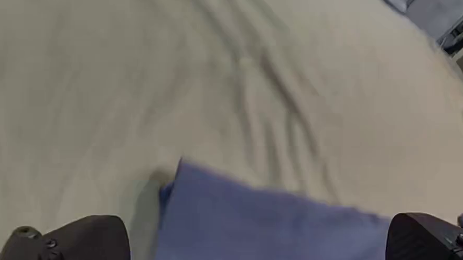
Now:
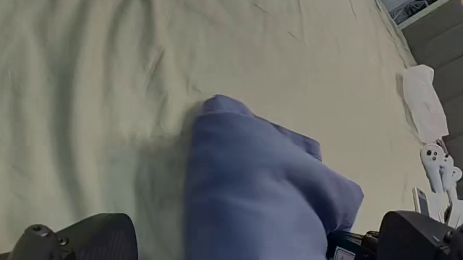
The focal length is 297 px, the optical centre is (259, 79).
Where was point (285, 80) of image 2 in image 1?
[393, 154]
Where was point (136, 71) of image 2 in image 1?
[315, 180]
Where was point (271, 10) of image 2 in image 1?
[369, 95]
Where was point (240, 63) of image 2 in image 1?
[365, 150]
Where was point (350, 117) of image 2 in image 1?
[438, 168]
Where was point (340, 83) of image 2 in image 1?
[426, 141]
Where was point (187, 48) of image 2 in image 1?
[335, 151]
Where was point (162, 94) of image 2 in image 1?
[333, 191]
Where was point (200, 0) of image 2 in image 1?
[328, 106]
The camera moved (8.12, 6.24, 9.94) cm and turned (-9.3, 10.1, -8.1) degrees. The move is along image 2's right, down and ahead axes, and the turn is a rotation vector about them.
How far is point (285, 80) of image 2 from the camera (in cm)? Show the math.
Match in image 1: (393, 154)
Lens distortion: too large to triangulate
Depth: about 35.0 cm
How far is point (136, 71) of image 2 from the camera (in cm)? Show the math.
Match in image 1: (315, 180)
Lens distortion: too large to triangulate
Depth: about 20.2 cm
